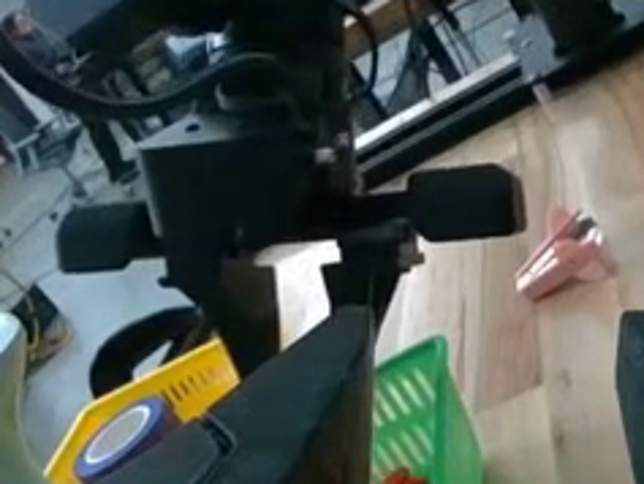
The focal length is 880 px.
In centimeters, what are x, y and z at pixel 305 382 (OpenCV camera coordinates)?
(-0.1, 1.3, 8.4)

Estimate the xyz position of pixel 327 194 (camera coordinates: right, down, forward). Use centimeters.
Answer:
(0.3, -1.9, 35.6)

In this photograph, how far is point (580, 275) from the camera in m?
0.475

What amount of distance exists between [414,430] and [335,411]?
1.091 feet

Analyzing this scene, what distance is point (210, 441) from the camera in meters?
0.072

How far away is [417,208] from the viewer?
1.104ft

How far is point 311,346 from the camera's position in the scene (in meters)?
0.093

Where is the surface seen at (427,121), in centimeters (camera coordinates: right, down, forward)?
(10.3, -11.6, 83.4)

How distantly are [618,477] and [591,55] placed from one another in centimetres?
46.4

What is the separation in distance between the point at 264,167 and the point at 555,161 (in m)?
0.376

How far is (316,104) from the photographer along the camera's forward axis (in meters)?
0.354

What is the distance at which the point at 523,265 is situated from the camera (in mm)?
522

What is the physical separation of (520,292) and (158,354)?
1.066 ft

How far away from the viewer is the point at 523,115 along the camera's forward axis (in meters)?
0.743

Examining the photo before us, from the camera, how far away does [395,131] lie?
0.854 meters

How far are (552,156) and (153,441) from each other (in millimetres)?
339

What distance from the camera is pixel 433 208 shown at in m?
0.334

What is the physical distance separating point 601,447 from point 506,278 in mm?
182
